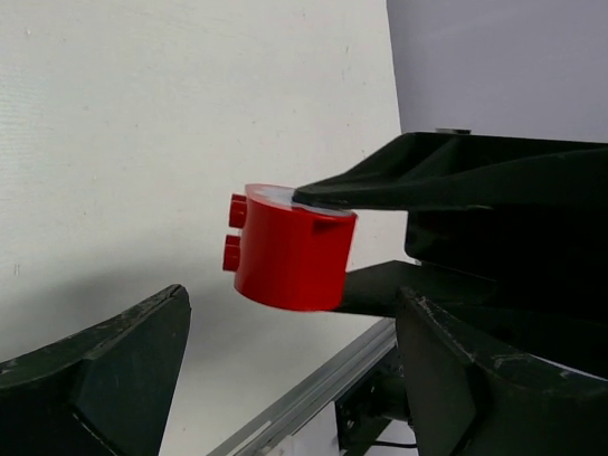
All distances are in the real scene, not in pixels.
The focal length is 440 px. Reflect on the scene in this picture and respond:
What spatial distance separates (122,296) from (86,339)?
0.829ft

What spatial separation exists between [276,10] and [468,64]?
15.85 inches

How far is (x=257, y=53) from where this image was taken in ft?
1.547

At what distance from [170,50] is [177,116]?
0.056m

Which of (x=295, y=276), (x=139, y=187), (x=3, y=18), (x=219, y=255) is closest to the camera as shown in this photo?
(x=295, y=276)

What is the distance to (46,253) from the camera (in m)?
0.287

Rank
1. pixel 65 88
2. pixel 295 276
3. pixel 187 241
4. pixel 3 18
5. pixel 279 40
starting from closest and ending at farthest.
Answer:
pixel 295 276 < pixel 3 18 < pixel 65 88 < pixel 187 241 < pixel 279 40

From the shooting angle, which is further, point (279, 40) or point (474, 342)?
point (279, 40)

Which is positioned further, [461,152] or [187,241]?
[187,241]

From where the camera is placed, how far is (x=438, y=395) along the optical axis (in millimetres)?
97

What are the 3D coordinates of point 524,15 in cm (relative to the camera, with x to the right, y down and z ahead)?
(35.0, -33.7, 70.0)

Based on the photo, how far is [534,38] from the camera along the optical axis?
69.8 centimetres

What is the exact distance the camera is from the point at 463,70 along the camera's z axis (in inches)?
29.95

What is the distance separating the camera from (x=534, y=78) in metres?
0.706

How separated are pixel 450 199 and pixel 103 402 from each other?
12.0cm

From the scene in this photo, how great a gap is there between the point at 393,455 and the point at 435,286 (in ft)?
2.102

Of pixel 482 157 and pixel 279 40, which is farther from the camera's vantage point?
pixel 279 40

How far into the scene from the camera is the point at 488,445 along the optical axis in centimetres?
7.0

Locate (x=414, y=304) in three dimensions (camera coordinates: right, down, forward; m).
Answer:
(0.031, 0.022, 0.122)

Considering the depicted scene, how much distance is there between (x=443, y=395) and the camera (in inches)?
3.71

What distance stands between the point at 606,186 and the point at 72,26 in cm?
33.5

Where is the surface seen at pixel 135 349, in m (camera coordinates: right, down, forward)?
(-0.039, 0.029, 0.102)

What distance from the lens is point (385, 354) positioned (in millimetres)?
662
